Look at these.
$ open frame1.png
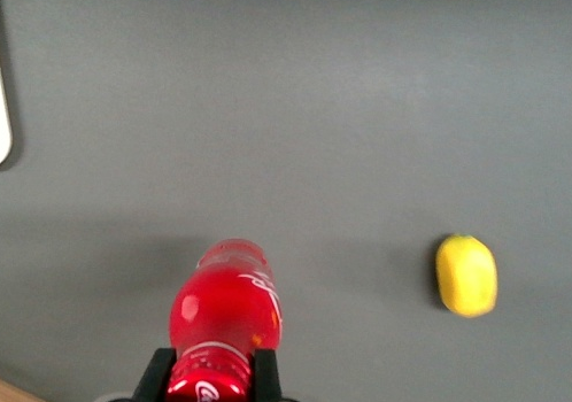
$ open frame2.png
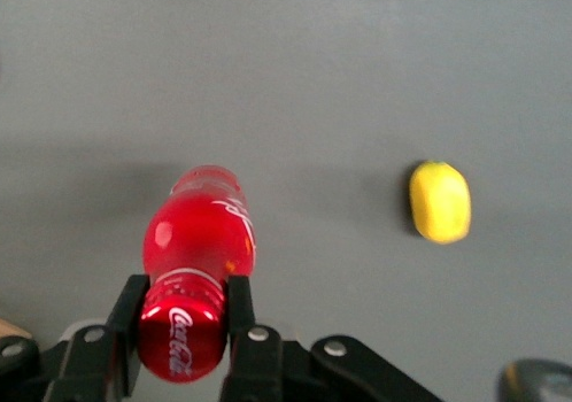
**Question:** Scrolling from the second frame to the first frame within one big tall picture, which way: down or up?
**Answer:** up

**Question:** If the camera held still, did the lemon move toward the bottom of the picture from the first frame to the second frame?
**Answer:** no

